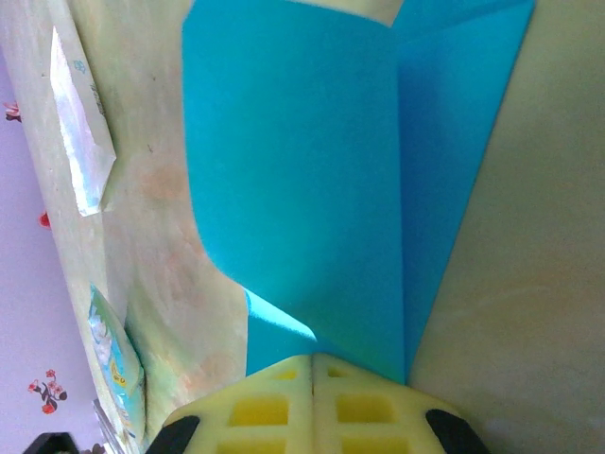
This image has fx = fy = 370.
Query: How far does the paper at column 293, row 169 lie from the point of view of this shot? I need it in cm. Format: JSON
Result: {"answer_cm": 5.7}
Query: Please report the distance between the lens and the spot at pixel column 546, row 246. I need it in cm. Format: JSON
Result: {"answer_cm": 5.0}
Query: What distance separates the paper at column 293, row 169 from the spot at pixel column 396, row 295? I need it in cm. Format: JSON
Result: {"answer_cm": 3.1}
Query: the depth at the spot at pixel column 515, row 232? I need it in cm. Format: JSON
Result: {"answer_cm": 5.3}
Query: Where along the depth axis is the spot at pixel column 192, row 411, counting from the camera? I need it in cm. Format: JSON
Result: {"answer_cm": 6.6}
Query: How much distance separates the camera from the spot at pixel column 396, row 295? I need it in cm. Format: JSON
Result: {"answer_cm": 6.8}
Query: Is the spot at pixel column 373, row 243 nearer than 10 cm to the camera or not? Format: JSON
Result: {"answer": true}
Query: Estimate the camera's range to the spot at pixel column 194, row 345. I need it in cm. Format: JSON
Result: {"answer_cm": 16.8}
